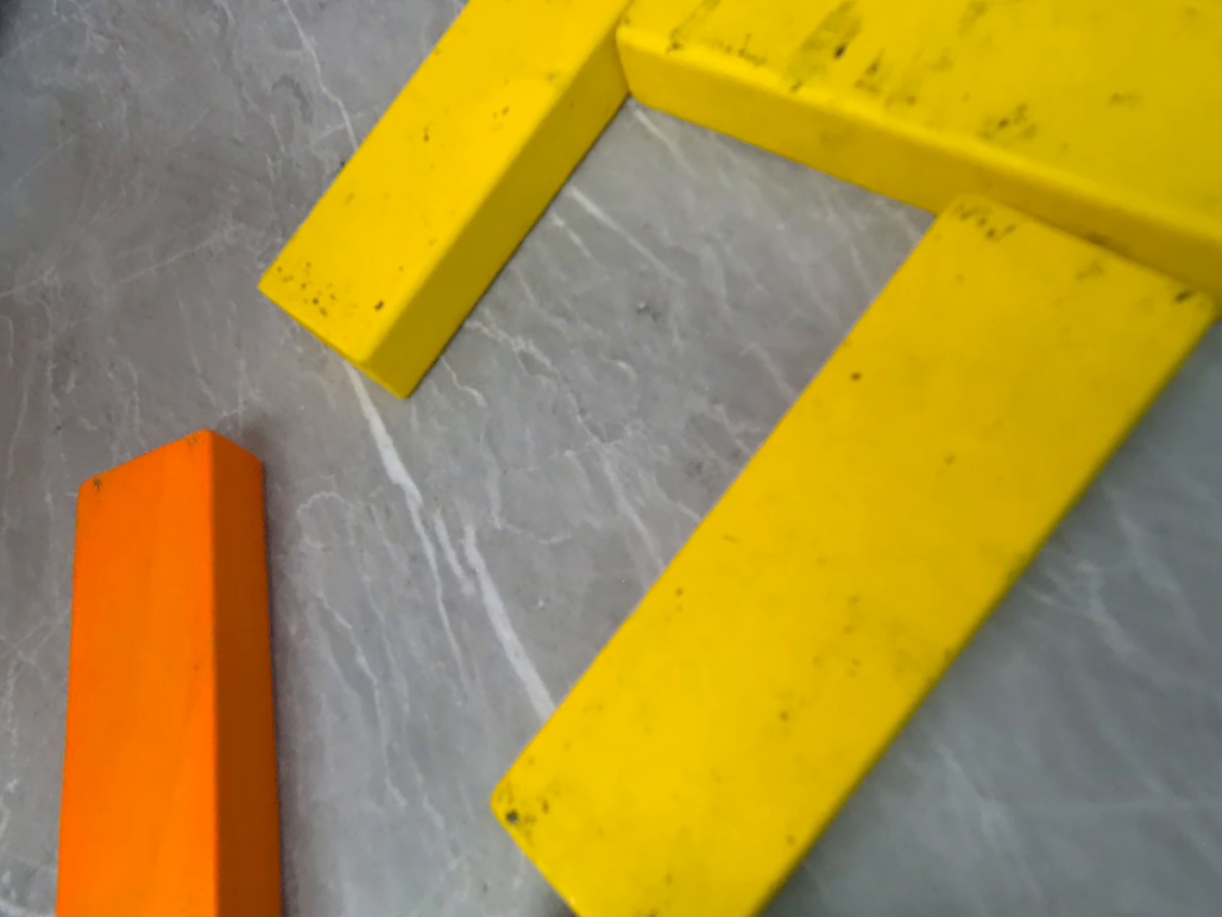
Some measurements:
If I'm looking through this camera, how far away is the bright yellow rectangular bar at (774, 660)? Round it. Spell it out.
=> Nine centimetres
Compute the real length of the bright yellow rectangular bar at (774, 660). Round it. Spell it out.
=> Nine centimetres
